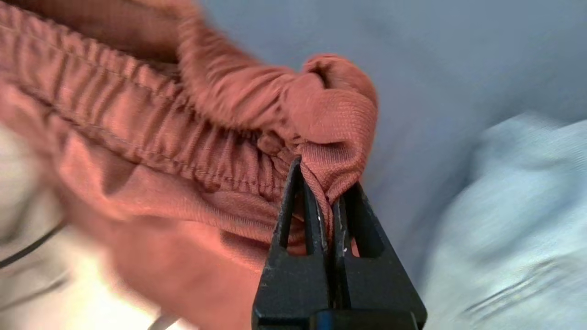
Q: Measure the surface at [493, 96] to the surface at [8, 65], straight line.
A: roughly 0.359 metres
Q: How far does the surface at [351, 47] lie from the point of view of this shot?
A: roughly 0.244 metres
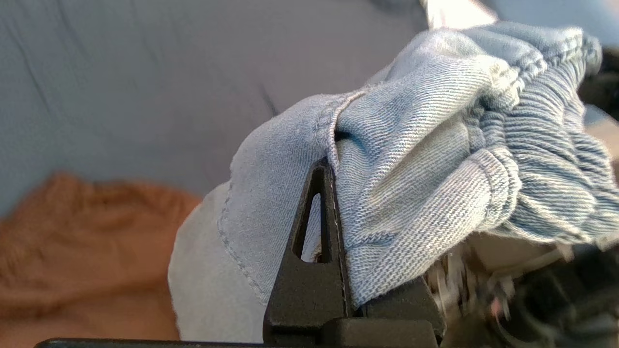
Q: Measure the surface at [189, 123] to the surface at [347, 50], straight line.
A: roughly 0.542 metres
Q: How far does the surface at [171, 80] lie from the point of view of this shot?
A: roughly 0.622 metres
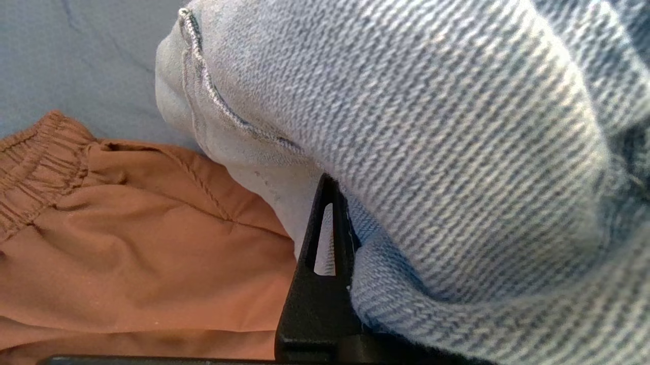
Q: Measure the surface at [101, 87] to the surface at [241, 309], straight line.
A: roughly 0.250 metres
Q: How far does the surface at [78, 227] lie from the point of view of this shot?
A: roughly 0.259 metres
